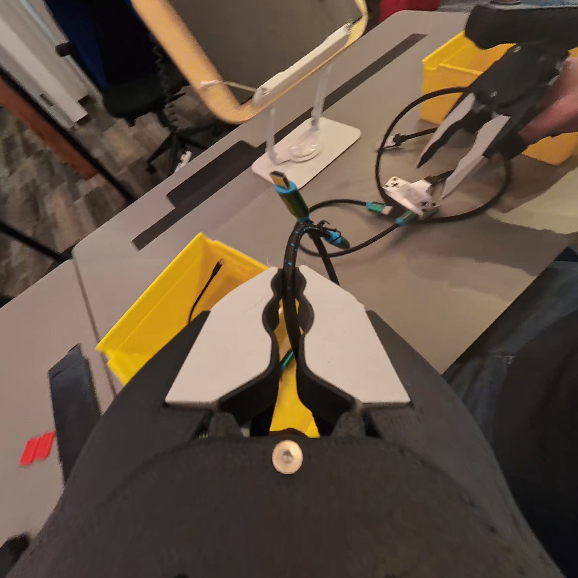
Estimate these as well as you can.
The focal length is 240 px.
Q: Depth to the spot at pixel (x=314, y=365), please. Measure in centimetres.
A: Approximately 7.2 centimetres.
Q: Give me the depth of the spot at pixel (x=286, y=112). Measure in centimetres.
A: Approximately 66.8 centimetres.
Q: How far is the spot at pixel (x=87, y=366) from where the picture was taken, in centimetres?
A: Approximately 45.2 centimetres.
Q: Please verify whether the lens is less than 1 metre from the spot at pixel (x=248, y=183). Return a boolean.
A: True
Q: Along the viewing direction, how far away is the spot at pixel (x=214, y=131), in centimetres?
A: Approximately 203.3 centimetres.
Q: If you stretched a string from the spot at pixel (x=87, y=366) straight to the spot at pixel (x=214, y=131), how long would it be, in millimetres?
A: Approximately 2172 millimetres.
